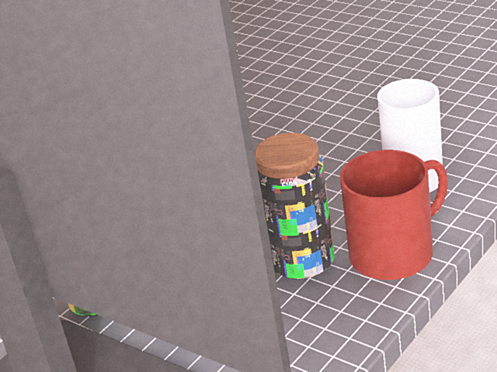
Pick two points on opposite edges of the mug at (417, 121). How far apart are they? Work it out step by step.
Actual span ≈ 6.4 cm
Endpoints: (379, 123), (439, 120)
Span in the image = √((439 - 379)² + (123 - 120)²) = 60 px
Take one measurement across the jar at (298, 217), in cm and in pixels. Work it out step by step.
Actual span ≈ 14.9 cm
Endpoints: (284, 133), (308, 276)
Span in the image = √((308 - 284)² + (276 - 133)²) = 145 px
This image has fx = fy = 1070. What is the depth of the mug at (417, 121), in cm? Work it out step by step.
Distance = focal length × actual span / span in the image = 1070 × 6.4 / 60 = 114.1 cm
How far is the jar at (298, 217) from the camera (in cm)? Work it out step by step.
Distance = focal length × actual span / span in the image = 1070 × 14.9 / 145 = 110.0 cm
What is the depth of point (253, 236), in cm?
69.2
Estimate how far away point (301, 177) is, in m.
1.03
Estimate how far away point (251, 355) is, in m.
0.77
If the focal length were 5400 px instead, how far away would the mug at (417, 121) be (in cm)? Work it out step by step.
Distance = focal length × actual span / span in the image = 5400 × 6.4 / 60 = 576.0 cm
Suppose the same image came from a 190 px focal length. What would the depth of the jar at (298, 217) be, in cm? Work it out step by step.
Distance = focal length × actual span / span in the image = 190 × 14.9 / 145 = 19.5 cm
